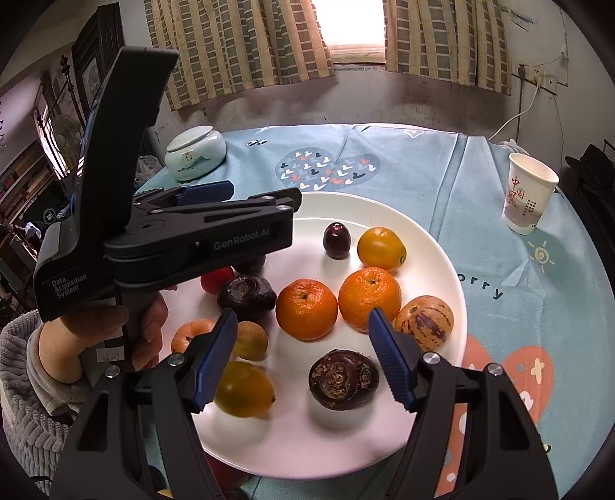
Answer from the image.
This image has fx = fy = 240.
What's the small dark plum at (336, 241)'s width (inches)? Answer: Just about 1.0 in.
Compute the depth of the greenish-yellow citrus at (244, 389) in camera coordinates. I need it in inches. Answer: 4.6 in.
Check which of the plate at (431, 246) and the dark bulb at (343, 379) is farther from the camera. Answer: It's the plate.
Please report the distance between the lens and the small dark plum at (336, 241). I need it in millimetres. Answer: Depth: 208 mm.
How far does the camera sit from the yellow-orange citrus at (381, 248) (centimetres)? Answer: It's about 18.0 cm away.
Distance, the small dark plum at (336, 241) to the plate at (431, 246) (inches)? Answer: About 3.3 in.
